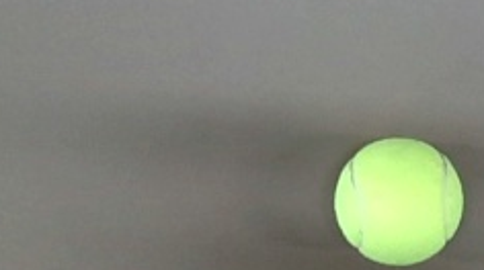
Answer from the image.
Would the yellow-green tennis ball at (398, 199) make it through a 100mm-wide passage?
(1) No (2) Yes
2
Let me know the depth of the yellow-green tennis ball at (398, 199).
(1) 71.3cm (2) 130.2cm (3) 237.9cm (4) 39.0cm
4
